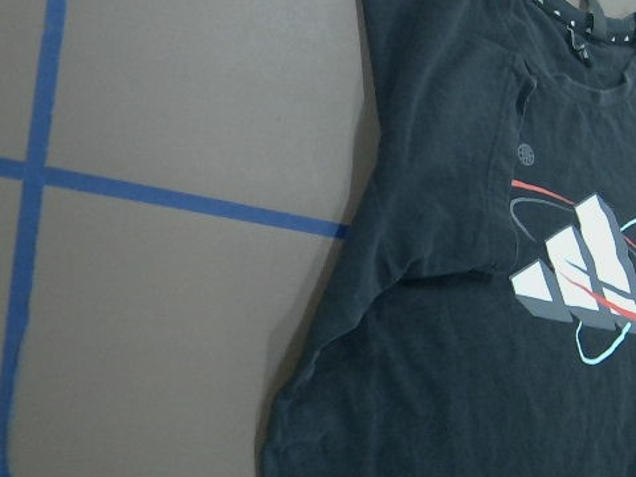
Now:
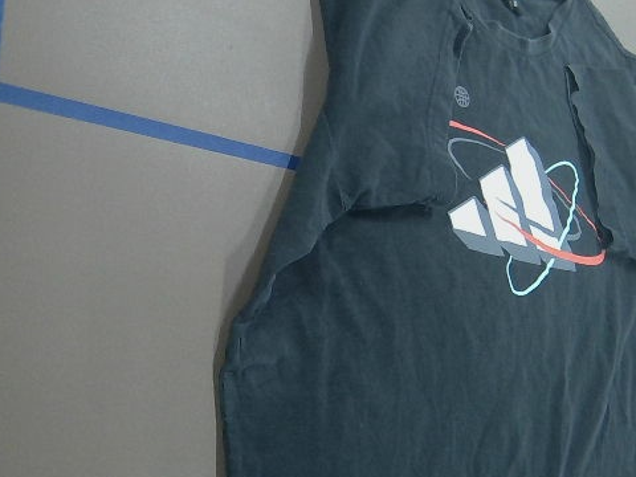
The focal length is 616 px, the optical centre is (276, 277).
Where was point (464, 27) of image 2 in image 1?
[528, 83]
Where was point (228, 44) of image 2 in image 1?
[276, 116]
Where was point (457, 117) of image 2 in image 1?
[520, 176]
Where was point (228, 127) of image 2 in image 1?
[274, 199]
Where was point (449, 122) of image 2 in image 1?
[512, 182]
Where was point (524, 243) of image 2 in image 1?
[595, 307]
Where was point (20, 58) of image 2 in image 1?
[71, 143]
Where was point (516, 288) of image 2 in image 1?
[586, 356]
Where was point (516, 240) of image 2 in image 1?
[586, 304]
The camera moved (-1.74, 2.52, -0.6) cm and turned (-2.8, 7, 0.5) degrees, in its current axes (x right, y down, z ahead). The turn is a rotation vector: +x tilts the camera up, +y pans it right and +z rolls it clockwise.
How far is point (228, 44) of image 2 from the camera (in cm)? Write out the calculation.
Same point in image 1: (276, 116)
Lens distortion: small
Without the rotation = (276, 116) rotated by (2.8, -7, -0.5) degrees = (198, 82)
Shift in y = 82 - 44 = 38 px
Pixels from centre = 82 - 277 = -195 px
Depth = (focal length · move down - pixels from centre · move ahead) / shift = (616 · 2.52 - (-195) · (-0.6)) / 38 = (1552.32 - 117) / 38 = 1435.32 / 38 = 37.8 cm
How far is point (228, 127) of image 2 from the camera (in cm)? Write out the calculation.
Same point in image 1: (274, 199)
Lens distortion: small
Without the rotation = (274, 199) rotated by (2.8, -7, -0.5) degrees = (197, 168)
Shift in y = 168 - 127 = 41 px
Pixels from centre = 168 - 277 = -109 px
Depth = (focal length · move down - pixels from centre · move ahead) / shift = (616 · 2.52 - (-109) · (-0.6)) / 41 = (1552.32 - 65.4) / 41 = 1486.92 / 41 = 36.3 cm
